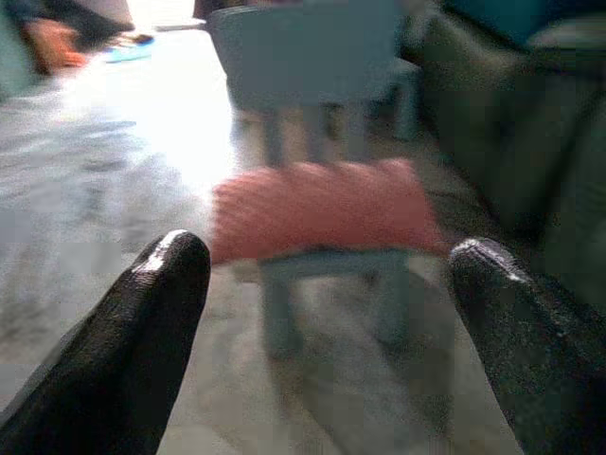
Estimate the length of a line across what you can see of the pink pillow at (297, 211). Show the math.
Actual size ≈ 40.5 cm
Opposite edges: (215, 215), (428, 205)
Size in pixels = √((428 - 215)² + (215 - 205)²) = 213 px
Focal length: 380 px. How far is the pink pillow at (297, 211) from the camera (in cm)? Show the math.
Distance = focal length · actual size / size in pixels = 380 · 40.5 / 213 = 72.3 cm
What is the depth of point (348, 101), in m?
0.82
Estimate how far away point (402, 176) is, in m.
0.77
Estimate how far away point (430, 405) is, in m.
0.82
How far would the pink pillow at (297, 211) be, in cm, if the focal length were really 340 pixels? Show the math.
Distance = focal length · actual size / size in pixels = 340 · 40.5 / 213 = 64.6 cm
